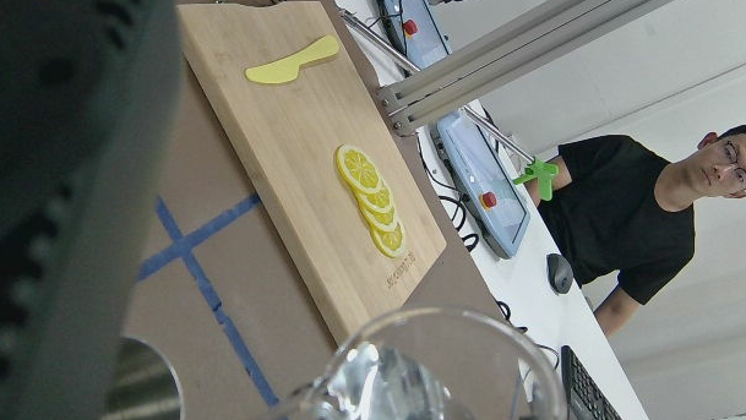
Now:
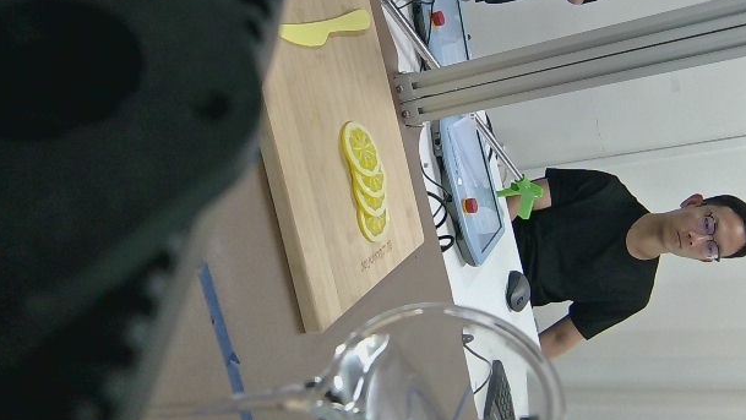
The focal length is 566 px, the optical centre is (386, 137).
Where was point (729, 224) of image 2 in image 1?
out of view
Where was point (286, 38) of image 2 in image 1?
[256, 81]
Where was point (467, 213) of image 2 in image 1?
[487, 208]
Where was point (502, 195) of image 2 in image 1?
[520, 182]
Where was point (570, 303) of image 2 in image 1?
[617, 272]
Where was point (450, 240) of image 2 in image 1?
[475, 238]
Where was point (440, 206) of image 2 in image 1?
[457, 207]
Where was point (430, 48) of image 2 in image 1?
[410, 57]
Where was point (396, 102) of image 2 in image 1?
[384, 116]
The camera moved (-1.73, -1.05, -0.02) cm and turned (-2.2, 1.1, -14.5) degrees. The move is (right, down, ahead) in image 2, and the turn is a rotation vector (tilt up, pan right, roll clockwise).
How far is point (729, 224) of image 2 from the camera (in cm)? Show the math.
Same point in image 1: out of view, so can't triangulate
Estimated depth ~ 159.5 cm
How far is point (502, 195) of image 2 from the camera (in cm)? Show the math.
Same point in image 1: (520, 182)
Lens distortion: small
With the camera's turn undone = (520, 182) rotated by (2.2, -1.1, 14.5) degrees = (496, 191)
Disparity in x = 496 - 502 = -6 px, too small to triangulate
Estimated depth ~ 133.1 cm
